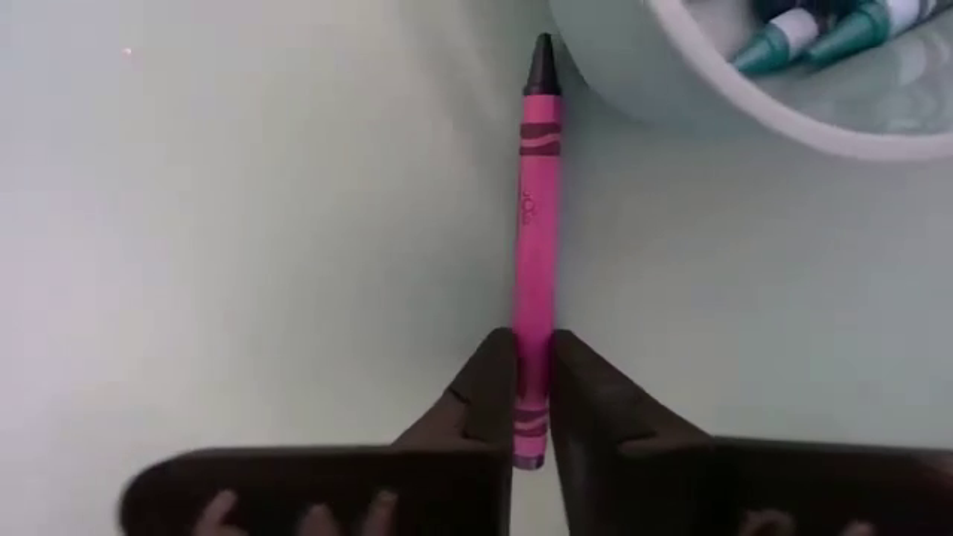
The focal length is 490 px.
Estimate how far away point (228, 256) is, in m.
0.095
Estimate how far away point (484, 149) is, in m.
0.091
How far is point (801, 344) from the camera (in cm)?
9.7
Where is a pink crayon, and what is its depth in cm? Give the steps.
Location: (541, 128)
Opposite edges: (528, 469), (544, 35)
Span in the image = √((544 − 528)² + (469 − 35)²) = 434 px
Real span ≈ 8.3 cm
Distance from the camera = focal length × real span ÷ span in the image = 490 × 8.3 ÷ 434 = 9.4 cm
